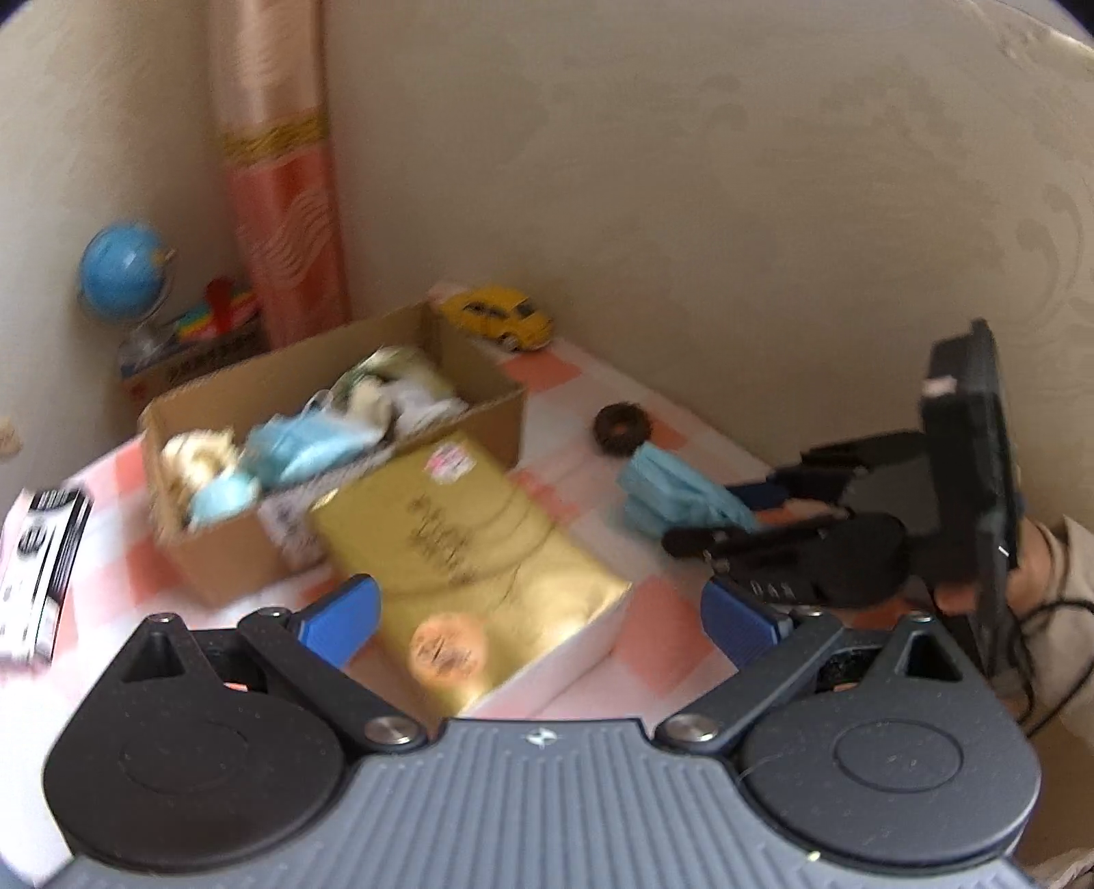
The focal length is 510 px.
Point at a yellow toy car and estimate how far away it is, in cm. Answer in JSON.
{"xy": [503, 316], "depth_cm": 43.5}
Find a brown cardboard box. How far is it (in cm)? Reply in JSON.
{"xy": [230, 560], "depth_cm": 22.7}
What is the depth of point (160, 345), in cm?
81.0
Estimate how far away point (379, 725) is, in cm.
6.1
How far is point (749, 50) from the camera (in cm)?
21.6
